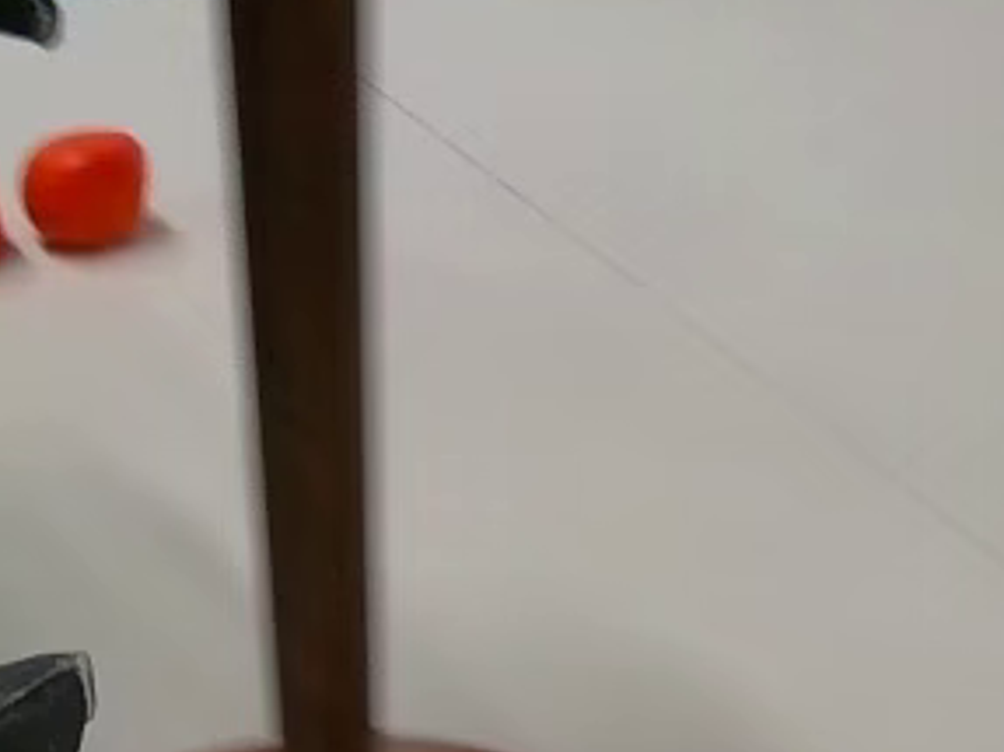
[INFO] the orange ball seen at [78, 183] real width: 3.8 centimeters.
[INFO] the orange ball seen at [78, 183] camera depth: 43.5 centimeters.
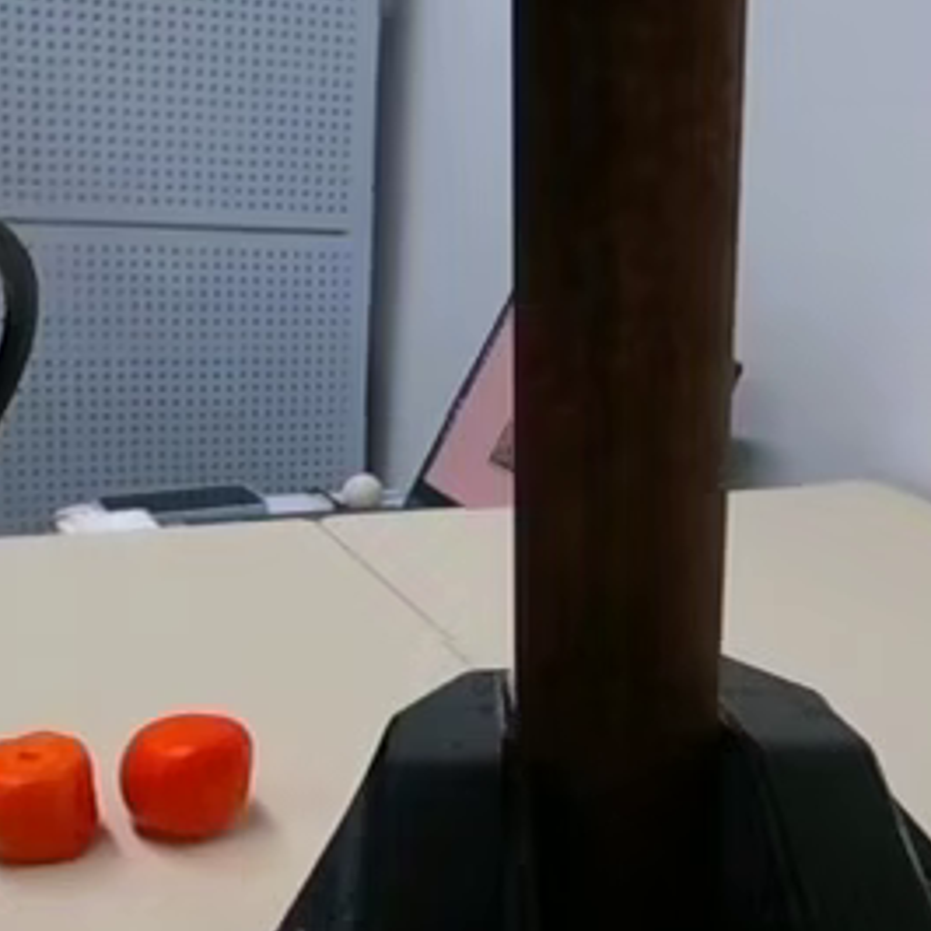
[INFO] the orange ball seen at [190, 768] camera depth: 40.9 centimeters.
